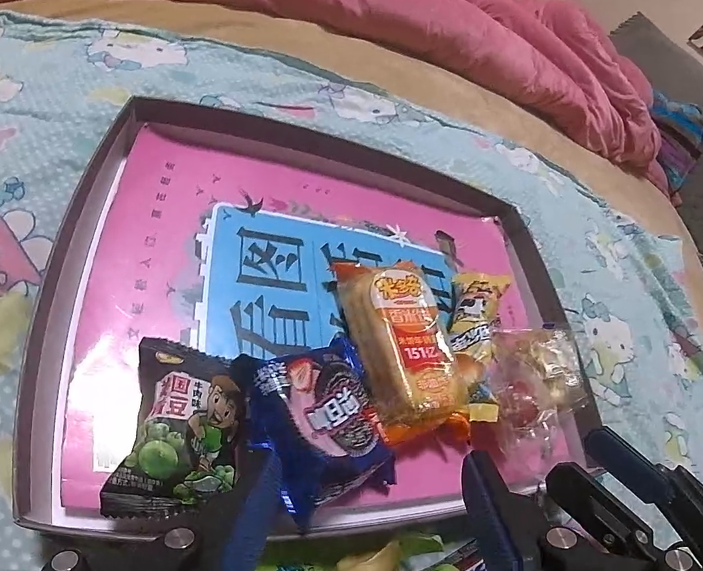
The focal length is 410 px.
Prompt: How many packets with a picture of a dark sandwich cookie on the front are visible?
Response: There is one packet with a picture of a dark sandwich cookie.

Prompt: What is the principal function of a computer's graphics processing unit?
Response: A graphics processing unit performs many calculations in parallel, chiefly to render images and video.

Prompt: What's the distance from my viewpoint to the blue cookie packet at 326,415 in centimetres?
Response: 14.5

Prompt: With the green-pea packet at 176,429 as zero, what's the depth of the orange rice-cracker packet at 406,349 in centimetres?
Response: 6.7

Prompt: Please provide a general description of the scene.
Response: Several packaged snacks lie in a shallow, dark-sided container whose base is covered by a pink and blue sheet bearing Chinese characters. The container rests on a pale blue cloth with a cartoon cat pattern, and a bunched pink cover lies behind it. Dark mechanical parts are visible along the lower edge of the view.

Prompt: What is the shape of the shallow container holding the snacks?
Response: The container is rectangular.

Prompt: Camera-to-shallow tray at 49,322 range in centimetres?
Response: 12.9

